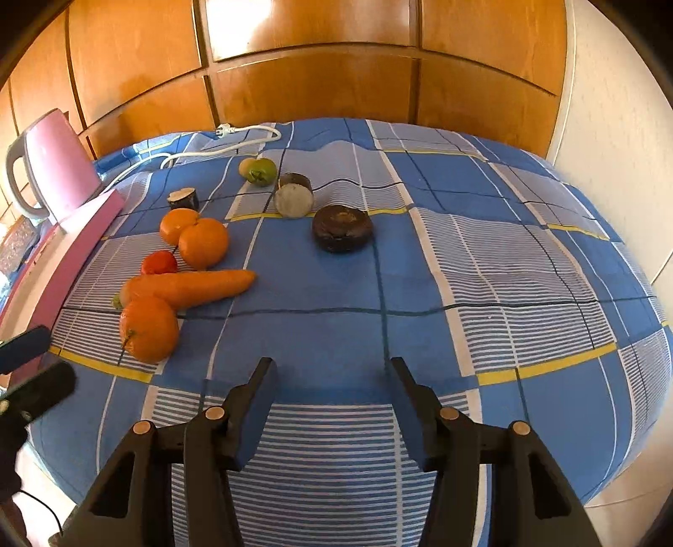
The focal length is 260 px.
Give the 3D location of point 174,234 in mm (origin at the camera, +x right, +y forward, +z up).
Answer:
(-131, 185, 49)

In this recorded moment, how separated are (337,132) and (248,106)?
207 mm

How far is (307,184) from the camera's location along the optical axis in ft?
0.661

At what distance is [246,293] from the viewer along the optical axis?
0.523 ft

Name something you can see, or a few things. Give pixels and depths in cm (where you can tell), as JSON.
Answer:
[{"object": "pink-rimmed white tray", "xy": [72, 253]}, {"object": "carrot", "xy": [189, 288], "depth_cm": 14.1}, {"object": "pink kettle", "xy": [55, 177]}, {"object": "dark round fruit", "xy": [342, 227], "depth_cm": 17.2}, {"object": "small red tomato", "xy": [159, 263], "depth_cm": 15.9}, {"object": "green fruit", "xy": [262, 171], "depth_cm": 24.2}]

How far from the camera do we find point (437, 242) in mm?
183

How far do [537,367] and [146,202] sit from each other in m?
0.430

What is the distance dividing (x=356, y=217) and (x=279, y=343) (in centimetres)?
10.2

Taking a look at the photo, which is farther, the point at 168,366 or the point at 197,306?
the point at 197,306

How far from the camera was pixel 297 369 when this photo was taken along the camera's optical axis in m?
0.125

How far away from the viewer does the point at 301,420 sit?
108mm

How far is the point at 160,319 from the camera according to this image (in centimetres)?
11.6

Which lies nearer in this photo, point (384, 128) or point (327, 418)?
point (327, 418)

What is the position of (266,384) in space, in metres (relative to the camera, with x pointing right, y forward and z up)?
(-0.027, 0.101, -0.038)

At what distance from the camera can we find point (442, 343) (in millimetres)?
129

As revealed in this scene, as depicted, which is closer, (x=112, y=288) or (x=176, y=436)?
(x=176, y=436)

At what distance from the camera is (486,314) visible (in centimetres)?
13.8

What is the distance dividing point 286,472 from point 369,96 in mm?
536
